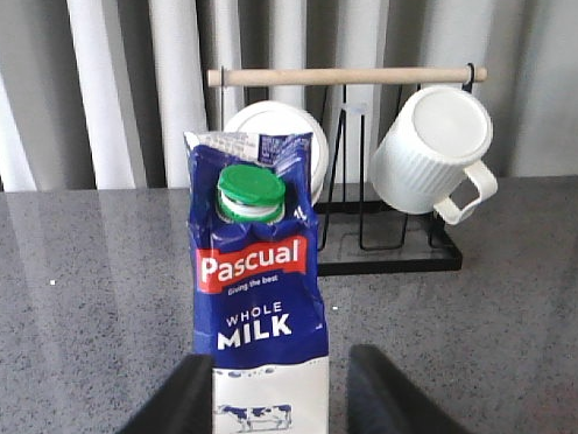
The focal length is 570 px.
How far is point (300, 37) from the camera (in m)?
0.606
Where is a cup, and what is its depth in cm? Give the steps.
Location: (432, 147)
Endpoints: (410, 212), (478, 101)
Size in pixels = √((478 − 410)² + (212 − 101)²) = 130 px
True size ≈ 11.2 cm
Distance = focal length × true size / size in pixels = 570 × 11.2 / 130 = 49.1 cm
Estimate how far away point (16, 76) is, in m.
0.607
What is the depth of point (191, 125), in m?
0.642
